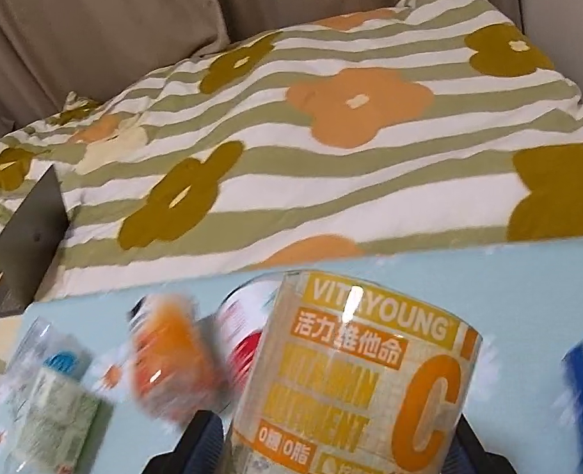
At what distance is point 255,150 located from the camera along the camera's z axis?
0.710m

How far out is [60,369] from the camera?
12.01 inches

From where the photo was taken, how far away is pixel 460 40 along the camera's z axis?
2.700ft

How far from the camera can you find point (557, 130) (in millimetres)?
494

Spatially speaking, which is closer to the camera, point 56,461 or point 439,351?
point 439,351

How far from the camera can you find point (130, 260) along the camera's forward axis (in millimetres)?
700

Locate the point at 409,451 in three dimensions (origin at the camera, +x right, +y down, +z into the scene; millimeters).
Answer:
(25, 45, 72)

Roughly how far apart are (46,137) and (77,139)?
1.035 feet

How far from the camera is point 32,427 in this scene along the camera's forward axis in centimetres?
24.3

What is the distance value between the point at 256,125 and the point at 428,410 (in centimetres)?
74.0

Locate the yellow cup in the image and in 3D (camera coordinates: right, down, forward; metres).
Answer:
(344, 445), at (0.010, 0.041, 0.070)

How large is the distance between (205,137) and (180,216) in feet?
0.802

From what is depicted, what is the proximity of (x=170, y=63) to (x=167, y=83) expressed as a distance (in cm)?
21.4

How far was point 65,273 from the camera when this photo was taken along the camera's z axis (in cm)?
78.1

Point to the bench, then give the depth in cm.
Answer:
[517, 291], 24.8 cm

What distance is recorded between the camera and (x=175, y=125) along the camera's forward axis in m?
0.992

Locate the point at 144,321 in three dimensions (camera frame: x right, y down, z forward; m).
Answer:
(-0.108, 0.058, 0.268)

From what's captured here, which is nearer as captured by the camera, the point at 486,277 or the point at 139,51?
the point at 486,277

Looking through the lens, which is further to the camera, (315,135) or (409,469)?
(315,135)
